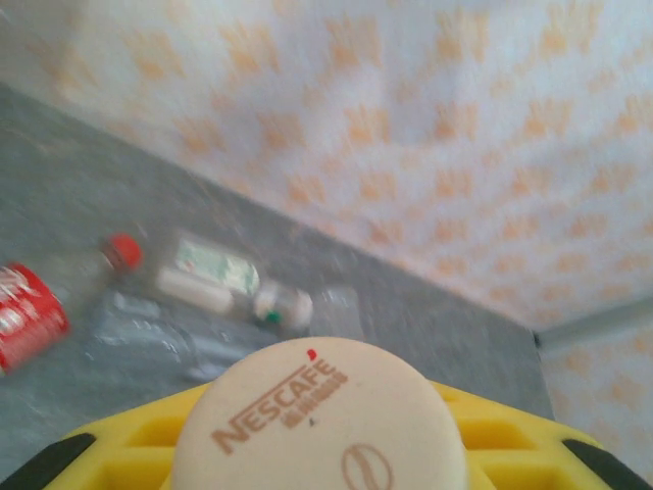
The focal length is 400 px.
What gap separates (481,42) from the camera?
0.360 m

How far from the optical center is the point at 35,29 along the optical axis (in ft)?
1.184

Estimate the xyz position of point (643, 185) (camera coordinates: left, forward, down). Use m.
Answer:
(-0.399, 0.493, -0.075)

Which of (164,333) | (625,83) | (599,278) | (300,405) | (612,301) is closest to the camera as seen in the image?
(300,405)

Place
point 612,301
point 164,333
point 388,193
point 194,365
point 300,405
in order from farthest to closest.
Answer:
point 612,301 > point 388,193 > point 194,365 > point 164,333 > point 300,405

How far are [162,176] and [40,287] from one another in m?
0.205

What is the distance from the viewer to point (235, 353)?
34.7 centimetres

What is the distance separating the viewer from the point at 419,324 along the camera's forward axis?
0.593 metres

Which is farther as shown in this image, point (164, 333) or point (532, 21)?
point (532, 21)

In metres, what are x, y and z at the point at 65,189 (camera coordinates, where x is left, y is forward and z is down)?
(0.239, 0.372, -0.053)

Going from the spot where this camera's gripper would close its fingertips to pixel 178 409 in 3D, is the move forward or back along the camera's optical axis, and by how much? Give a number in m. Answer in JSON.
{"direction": "back", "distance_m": 0.021}

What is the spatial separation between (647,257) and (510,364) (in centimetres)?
26.9

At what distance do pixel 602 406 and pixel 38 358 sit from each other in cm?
85.7

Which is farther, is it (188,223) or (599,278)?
(599,278)

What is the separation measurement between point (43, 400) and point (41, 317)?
0.240 ft

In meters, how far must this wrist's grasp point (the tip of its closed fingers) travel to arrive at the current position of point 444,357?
0.546

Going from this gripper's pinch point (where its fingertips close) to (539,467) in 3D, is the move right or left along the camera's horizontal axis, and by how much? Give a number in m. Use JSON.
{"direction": "right", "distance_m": 0.030}

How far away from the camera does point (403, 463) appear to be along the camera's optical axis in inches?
2.08

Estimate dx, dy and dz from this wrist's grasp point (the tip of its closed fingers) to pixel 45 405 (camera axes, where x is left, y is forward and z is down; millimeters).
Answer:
(203, 197, 82)

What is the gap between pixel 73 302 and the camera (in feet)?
1.084

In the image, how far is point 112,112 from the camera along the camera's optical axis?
42.8 centimetres

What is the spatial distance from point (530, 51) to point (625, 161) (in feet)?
0.683

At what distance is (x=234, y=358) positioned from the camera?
34.6 cm

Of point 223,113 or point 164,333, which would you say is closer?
point 164,333

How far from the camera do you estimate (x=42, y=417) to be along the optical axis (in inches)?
11.30

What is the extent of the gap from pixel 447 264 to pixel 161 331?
1.537 ft

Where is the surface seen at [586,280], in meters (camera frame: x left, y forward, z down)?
(-0.448, 0.673, 0.058)
